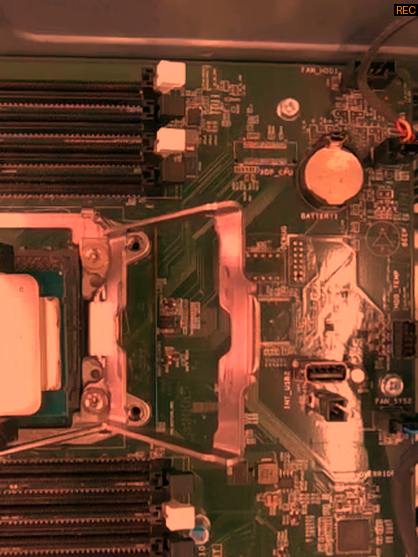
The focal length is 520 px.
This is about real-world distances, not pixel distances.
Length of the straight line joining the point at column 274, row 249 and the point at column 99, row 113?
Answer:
roughly 73 millimeters
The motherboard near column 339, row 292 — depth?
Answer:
roughly 177 millimeters
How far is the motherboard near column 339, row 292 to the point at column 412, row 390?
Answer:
roughly 42 millimeters
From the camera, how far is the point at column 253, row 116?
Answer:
roughly 179 millimeters
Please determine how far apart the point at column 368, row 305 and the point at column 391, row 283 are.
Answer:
roughly 11 millimeters
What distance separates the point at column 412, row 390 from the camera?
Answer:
roughly 176 millimeters
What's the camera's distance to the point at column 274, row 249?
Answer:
roughly 176 millimeters
